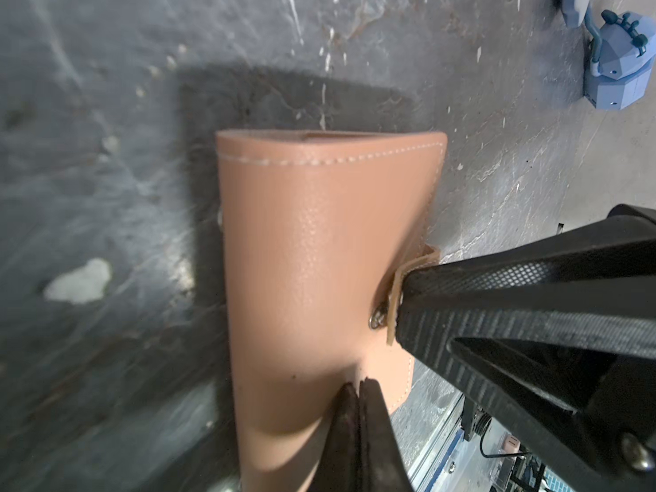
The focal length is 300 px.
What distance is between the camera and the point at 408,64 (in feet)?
0.310

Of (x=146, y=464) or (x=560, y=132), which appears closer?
(x=146, y=464)

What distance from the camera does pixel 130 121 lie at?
0.171 feet

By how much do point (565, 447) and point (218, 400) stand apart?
9.2cm

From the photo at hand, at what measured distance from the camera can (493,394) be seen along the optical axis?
0.270ft

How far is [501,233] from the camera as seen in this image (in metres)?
0.224

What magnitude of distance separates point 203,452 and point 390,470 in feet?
0.155

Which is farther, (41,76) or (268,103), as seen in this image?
(268,103)

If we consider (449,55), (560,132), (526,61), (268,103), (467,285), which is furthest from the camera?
(560,132)

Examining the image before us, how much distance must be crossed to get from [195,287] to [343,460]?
0.159 ft

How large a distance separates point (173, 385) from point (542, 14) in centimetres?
25.4

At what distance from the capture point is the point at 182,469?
78 mm

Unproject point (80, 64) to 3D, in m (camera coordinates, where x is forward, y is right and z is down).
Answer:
(0.046, -0.035, -0.025)

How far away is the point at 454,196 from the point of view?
0.477 ft

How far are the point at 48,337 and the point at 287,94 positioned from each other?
0.198ft

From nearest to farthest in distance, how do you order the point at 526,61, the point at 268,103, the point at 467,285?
the point at 268,103 → the point at 467,285 → the point at 526,61

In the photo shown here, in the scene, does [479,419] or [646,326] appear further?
[479,419]

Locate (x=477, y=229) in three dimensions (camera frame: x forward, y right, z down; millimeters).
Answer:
(181, 97, -10)

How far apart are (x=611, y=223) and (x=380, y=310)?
79 mm

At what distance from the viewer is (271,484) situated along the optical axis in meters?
0.081

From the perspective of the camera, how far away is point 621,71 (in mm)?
269

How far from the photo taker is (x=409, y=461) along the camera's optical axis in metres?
0.204

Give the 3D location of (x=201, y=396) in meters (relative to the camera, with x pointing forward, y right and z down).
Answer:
(0.076, -0.029, 0.033)
